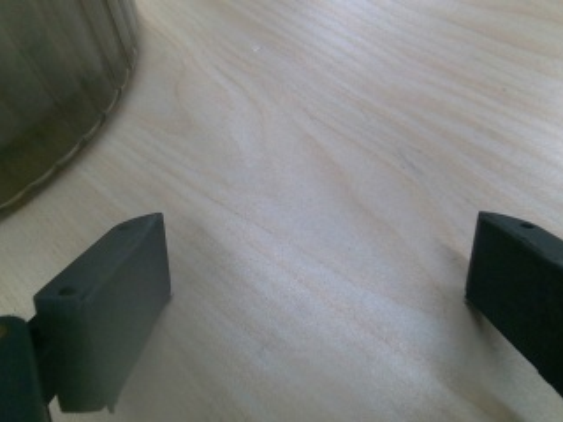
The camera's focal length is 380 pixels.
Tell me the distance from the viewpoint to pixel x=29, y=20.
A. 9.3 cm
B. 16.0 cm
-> A
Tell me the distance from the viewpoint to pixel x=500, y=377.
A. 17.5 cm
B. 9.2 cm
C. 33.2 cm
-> B
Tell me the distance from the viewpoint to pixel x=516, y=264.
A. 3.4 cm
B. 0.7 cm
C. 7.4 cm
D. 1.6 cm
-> C
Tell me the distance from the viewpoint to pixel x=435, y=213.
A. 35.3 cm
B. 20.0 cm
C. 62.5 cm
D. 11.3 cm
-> D
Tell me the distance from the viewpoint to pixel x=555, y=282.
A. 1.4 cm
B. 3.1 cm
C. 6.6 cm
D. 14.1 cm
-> C
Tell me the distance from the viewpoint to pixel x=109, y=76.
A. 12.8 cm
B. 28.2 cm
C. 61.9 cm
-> A
